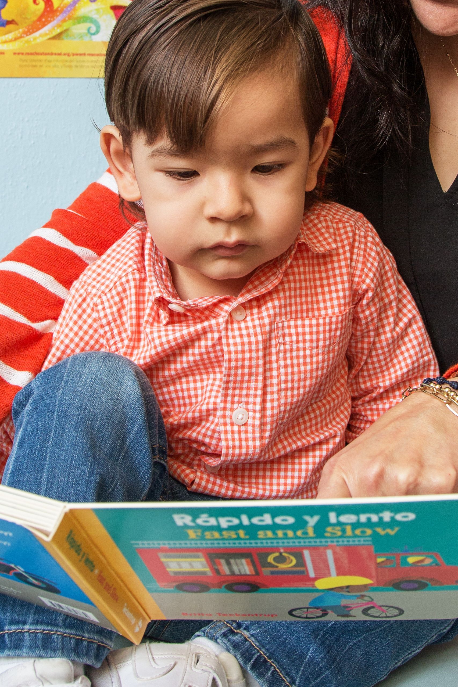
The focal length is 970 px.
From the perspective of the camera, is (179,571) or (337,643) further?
(337,643)

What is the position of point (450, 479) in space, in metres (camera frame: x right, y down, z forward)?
(0.15, 0.09, 0.67)

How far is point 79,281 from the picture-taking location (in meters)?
1.02

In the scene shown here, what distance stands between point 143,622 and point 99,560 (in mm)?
127

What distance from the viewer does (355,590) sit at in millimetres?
667

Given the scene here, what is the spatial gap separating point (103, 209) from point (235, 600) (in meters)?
0.54

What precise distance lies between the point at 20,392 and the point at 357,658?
1.23 ft

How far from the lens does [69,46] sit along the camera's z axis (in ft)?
5.88

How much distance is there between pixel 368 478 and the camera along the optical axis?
66 centimetres

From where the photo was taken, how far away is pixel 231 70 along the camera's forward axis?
2.81 ft

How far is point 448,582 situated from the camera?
2.18 ft

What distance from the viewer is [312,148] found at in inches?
38.2

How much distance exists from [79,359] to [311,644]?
0.31 meters

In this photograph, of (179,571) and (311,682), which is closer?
(179,571)

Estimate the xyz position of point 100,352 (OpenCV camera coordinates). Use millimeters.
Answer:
(-113, 6, 878)

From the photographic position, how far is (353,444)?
0.70 m

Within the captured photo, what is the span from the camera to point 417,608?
71cm

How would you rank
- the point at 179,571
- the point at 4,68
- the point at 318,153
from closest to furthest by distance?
the point at 179,571
the point at 318,153
the point at 4,68

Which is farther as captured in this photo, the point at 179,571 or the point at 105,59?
the point at 105,59

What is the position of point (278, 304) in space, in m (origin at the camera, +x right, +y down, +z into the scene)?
(0.05, -0.04, 0.98)

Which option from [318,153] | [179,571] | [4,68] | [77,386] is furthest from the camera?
[4,68]

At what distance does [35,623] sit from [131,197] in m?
0.41

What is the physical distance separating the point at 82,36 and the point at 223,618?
1332mm
